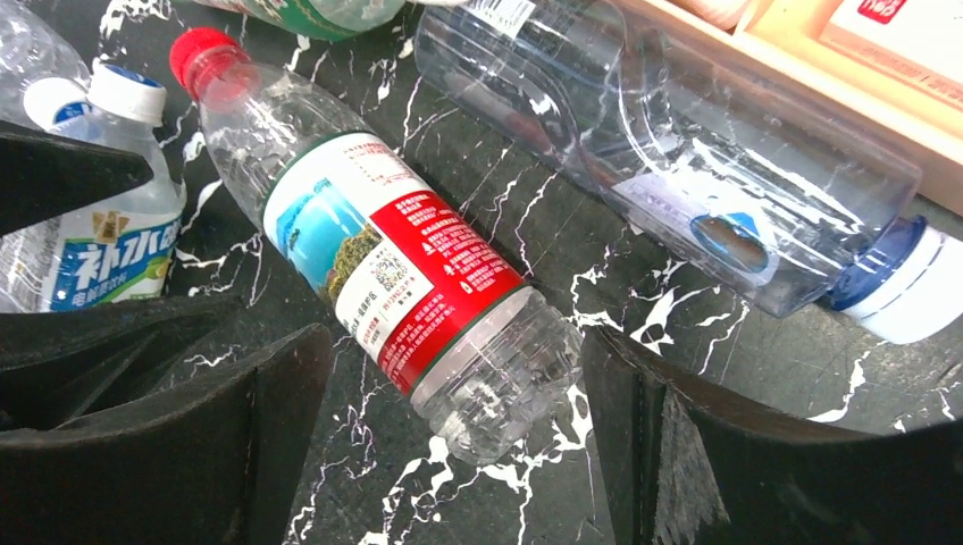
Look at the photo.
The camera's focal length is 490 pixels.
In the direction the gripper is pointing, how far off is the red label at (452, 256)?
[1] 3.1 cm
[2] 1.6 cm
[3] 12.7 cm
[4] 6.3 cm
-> [1] 3.1 cm
